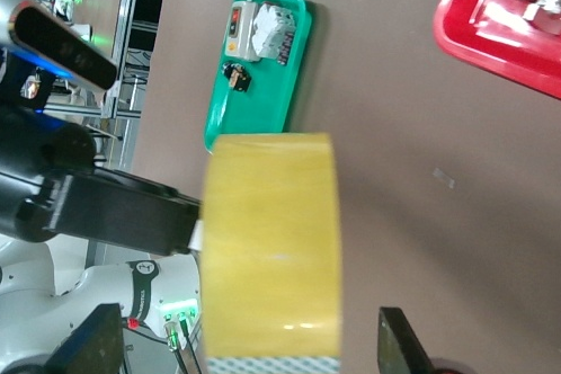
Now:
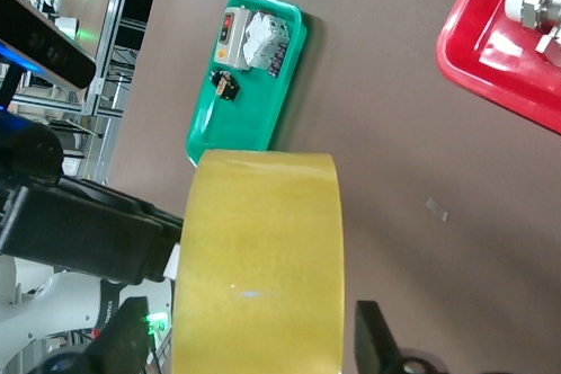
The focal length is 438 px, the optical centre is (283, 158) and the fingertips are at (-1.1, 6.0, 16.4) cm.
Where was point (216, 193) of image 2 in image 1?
[230, 171]
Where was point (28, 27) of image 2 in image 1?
[59, 39]
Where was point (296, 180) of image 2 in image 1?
[297, 155]
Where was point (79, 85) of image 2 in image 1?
[104, 86]
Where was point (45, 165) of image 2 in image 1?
[81, 158]
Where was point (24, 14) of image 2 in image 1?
[55, 27]
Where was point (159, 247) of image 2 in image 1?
[184, 222]
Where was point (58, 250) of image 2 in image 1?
[99, 228]
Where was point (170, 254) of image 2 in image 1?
[193, 228]
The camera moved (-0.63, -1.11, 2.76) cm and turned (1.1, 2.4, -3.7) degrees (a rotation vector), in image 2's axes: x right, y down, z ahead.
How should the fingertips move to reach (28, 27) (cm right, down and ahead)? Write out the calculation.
In image 1: (59, 39)
Lens distortion: small
Without the rotation = (59, 39) rotated by (-1.1, -2.4, 3.7) degrees = (45, 30)
Disparity in x = 45 - 28 = 17 px
Pixels from centre = 45 - 283 = -238 px
Depth = (focal length * move right - pixels from centre * move ahead) / disparity = (438 * (-0.63) - (-238) * 2.76) / 17 = (-275.94 - (-656.88)) / 17 = 380.94 / 17 = 22.4 cm
Right of the camera ~ -13.2 cm
Down from the camera ~ -6.8 cm
Offset = (right, down, depth) - fingertips = (-13.2, -6.8, 22.4) - (-1.1, 6.0, 16.4) = (-12.1, -12.8, 6.0) cm
Between the fingers? no
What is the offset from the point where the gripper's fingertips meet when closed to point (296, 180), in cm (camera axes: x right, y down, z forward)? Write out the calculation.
In image 1: (297, 155)
Lens distortion: small
Without the rotation = (297, 155) rotated by (-1.1, -2.4, 3.7) degrees = (279, 164)
Disparity in x = 279 - 296 = -17 px
Pixels from centre = 279 - 283 = -4 px
Depth = (focal length * move right - pixels from centre * move ahead) / disparity = (438 * (-0.63) - (-4) * 2.76) / (-17) = (-275.94 - (-11.04)) / (-17) = -264.9 / (-17) = 15.6 cm
Right of the camera = (x - centre x) * depth / focal length = (296 - 283) * 15.6 / 438 = 0.5 cm
Down from the camera = (y - centre y) * depth / focal length = (180 - 158) * 15.6 / 438 = 0.8 cm
Offset = (right, down, depth) - fingertips = (0.5, 0.8, 15.6) - (-1.1, 6.0, 16.4) = (1.6, -5.2, -0.8) cm
Between the fingers? no
